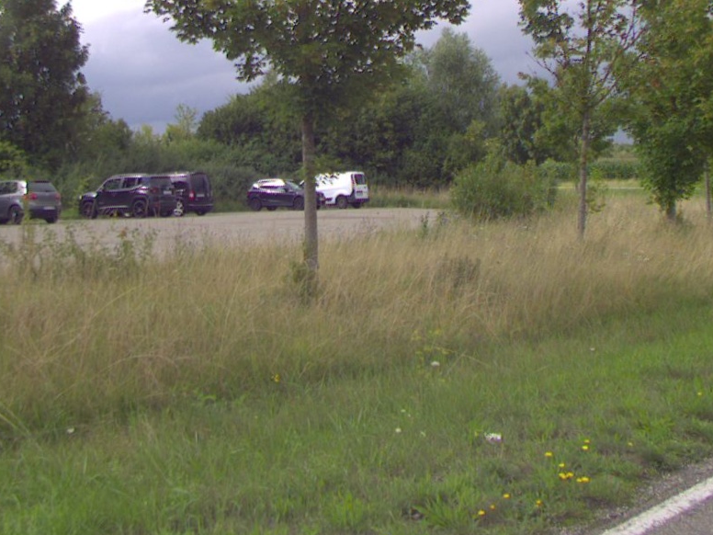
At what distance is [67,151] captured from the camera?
4128cm

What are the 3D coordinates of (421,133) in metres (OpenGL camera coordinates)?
(3.87, 7.82, -55.54)

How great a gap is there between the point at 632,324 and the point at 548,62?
769cm

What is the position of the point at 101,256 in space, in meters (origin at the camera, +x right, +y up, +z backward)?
(-3.18, 0.12, -11.15)

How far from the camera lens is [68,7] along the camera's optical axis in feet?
138

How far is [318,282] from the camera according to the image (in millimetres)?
10380

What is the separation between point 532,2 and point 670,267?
5420 millimetres

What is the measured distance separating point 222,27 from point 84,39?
114 ft

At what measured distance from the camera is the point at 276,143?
54548 mm

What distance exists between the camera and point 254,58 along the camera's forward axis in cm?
1041

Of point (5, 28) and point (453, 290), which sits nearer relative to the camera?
point (453, 290)

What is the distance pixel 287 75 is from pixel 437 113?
4618 centimetres

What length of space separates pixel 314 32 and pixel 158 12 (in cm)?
175

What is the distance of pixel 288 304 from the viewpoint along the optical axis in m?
9.12

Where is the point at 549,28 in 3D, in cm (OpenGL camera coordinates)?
(346, 416, -1660)

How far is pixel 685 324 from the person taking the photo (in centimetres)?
1047

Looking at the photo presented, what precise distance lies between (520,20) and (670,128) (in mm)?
6233

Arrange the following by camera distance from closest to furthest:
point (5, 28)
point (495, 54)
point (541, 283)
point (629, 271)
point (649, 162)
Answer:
point (541, 283) < point (629, 271) < point (649, 162) < point (5, 28) < point (495, 54)

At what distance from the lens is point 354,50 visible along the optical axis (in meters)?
9.78

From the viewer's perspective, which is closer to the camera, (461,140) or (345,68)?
(345,68)

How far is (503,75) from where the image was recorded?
196 feet

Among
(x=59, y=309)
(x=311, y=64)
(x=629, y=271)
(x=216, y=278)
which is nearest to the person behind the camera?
(x=59, y=309)

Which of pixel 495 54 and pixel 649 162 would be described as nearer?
pixel 649 162
